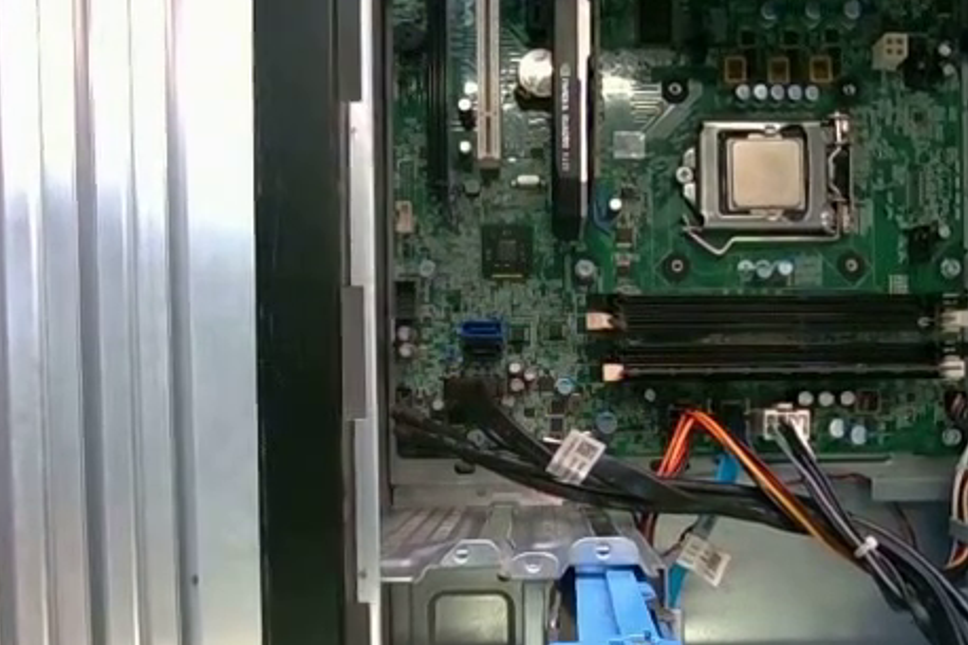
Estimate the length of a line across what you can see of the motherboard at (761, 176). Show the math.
Actual span ≈ 24.2 cm
Edge pixels: (394, 176), (962, 176)
Span in the image = 962 − 394 = 568 px
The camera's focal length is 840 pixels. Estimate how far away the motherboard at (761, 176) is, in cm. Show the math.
Depth = focal length × actual span ÷ span in the image = 840 × 24.2 ÷ 568 = 35.8 cm
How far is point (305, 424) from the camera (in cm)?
19.4
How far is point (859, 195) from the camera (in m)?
0.354
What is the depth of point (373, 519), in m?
0.201
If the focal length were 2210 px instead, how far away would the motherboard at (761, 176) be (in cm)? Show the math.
Depth = focal length × actual span ÷ span in the image = 2210 × 24.2 ÷ 568 = 94.2 cm
